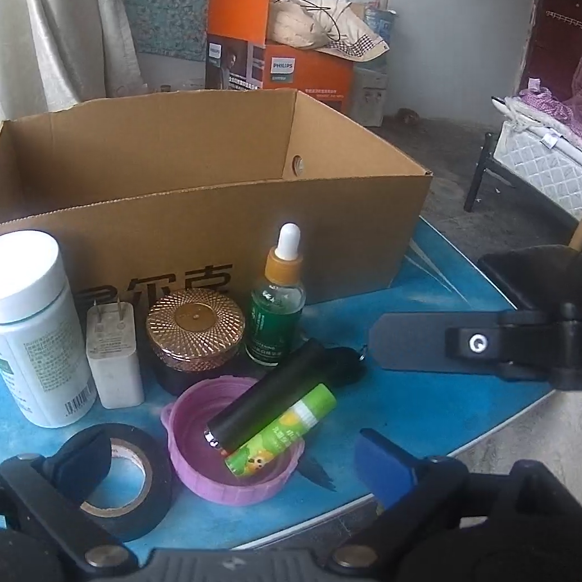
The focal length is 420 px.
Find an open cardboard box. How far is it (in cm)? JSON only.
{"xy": [206, 222], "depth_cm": 23.6}
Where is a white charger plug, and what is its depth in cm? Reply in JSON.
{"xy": [113, 357], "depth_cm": 21.9}
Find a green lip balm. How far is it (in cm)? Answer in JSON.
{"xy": [279, 431], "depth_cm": 21.3}
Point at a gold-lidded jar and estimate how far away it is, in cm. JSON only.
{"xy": [196, 335], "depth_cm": 23.7}
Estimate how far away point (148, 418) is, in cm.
24.9
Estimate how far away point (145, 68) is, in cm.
170.8
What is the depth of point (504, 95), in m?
2.635
